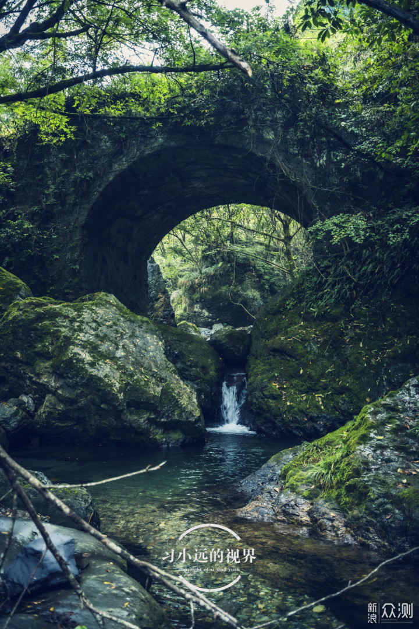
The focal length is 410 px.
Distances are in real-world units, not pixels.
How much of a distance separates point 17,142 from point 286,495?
1093cm

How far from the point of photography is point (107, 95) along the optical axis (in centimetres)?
962

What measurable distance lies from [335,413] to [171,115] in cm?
764

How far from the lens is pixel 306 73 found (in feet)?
31.0

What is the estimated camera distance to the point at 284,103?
9.66 meters

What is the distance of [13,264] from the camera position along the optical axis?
10.5m

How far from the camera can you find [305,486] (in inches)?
177

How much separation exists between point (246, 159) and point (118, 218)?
13.1 feet

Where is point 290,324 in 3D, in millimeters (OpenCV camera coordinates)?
(1922, 241, 9773)

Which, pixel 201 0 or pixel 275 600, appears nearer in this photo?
pixel 275 600

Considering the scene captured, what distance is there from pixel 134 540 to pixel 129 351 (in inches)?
175

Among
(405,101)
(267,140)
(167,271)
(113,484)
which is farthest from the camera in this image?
(167,271)

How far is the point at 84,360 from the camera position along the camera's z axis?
23.9 ft

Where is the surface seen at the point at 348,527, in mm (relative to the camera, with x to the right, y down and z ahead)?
(1276, 1947, 3779)

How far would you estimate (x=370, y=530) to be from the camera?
3648mm

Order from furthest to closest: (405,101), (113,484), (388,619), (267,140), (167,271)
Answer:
(167,271) > (267,140) > (405,101) > (113,484) > (388,619)

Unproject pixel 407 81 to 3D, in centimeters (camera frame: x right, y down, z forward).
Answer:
(342, -403, 713)

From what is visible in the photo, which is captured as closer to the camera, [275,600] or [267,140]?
[275,600]

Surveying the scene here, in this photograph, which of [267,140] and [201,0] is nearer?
[201,0]

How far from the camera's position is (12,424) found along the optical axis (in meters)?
6.73

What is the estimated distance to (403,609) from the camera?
8.70ft

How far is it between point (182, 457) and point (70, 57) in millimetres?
7214

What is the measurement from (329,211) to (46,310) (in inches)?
264
